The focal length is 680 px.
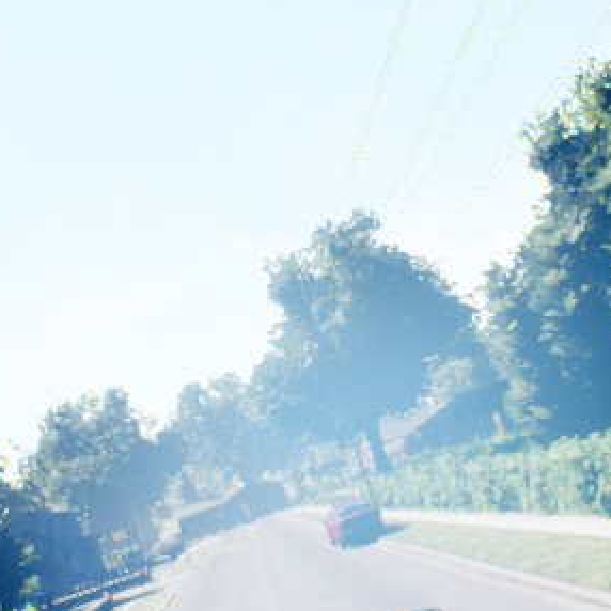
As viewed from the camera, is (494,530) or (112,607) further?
(112,607)

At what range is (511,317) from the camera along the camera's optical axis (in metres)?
43.7

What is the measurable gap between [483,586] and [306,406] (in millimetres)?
48579

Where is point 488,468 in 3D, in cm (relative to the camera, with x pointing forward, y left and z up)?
(2149, -577, -531)

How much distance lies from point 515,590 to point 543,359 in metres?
32.3

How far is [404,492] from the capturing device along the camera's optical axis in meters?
32.6

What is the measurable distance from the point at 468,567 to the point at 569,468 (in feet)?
11.5

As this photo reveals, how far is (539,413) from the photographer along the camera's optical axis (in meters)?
41.0

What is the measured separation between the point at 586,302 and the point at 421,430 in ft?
122

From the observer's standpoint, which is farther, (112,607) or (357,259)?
(357,259)

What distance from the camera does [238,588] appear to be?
83.0 ft

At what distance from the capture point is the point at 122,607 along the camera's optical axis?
3217 centimetres

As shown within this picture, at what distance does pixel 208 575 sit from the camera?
35.0 m

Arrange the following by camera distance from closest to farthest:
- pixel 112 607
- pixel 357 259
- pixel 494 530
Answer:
1. pixel 494 530
2. pixel 112 607
3. pixel 357 259

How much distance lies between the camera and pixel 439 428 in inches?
3054

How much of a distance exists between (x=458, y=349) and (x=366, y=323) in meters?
20.0

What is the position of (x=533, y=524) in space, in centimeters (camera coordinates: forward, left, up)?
(1734, -584, -573)

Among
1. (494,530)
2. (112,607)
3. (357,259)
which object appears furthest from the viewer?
(357,259)

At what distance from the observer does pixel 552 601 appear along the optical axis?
10462 mm

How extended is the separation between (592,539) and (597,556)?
157cm

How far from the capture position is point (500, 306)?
4343 centimetres

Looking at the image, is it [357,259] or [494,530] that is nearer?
[494,530]

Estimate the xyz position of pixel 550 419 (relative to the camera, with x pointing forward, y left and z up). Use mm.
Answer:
(41037, -14623, -7101)
